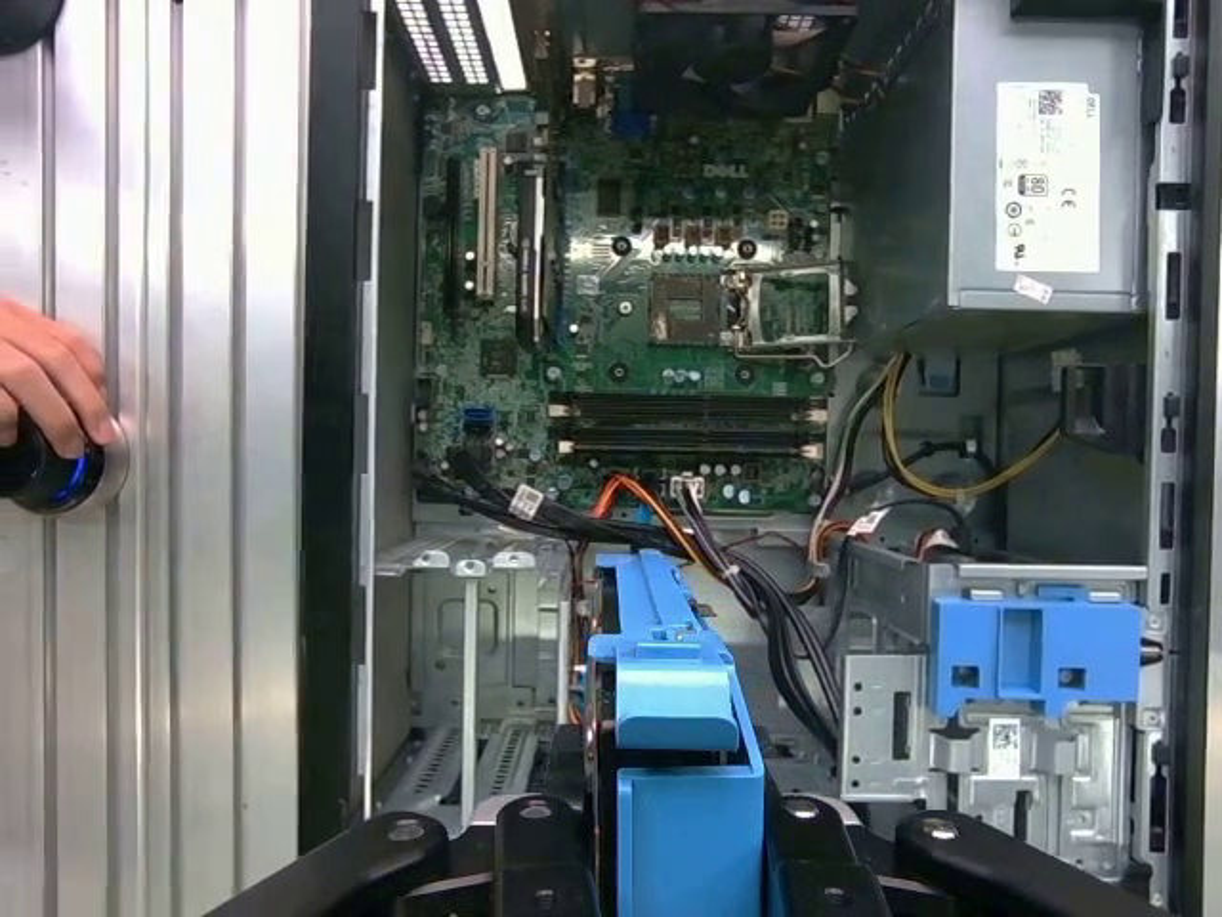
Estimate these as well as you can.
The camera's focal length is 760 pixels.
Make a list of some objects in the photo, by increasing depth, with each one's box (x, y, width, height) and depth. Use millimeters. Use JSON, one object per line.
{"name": "blue plastic drive bracket", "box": [590, 550, 176, 367], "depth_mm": 109}
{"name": "blue plastic drive bracket", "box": [930, 585, 214, 131], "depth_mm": 296}
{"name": "gray power supply", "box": [844, 0, 302, 348], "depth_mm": 308}
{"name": "black computer fan", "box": [634, 13, 219, 105], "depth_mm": 355}
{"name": "black cable bundle", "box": [416, 453, 424, 302], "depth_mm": 371}
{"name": "green motherboard", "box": [416, 97, 418, 415], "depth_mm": 449}

